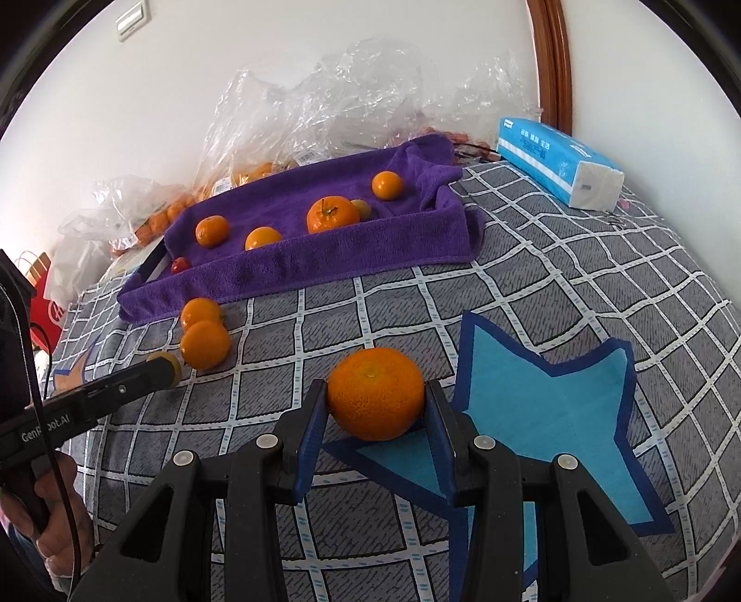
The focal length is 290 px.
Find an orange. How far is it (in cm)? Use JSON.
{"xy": [376, 394], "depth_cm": 10.0}
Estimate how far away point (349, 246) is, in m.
0.189
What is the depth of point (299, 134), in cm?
34.4
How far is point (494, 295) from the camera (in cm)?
16.5
